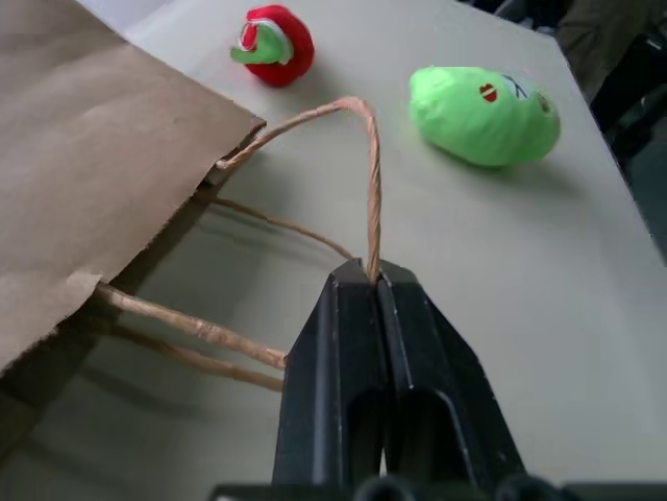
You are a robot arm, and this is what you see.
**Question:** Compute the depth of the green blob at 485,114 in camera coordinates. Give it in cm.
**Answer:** 23.8 cm

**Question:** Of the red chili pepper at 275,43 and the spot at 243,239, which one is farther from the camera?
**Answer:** The red chili pepper at 275,43

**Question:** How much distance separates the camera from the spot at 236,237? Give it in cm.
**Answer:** 17.3 cm

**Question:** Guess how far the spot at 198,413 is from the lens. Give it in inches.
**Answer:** 4.9 in

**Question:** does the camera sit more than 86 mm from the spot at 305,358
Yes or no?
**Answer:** No

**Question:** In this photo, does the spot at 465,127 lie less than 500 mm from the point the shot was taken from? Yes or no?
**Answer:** Yes

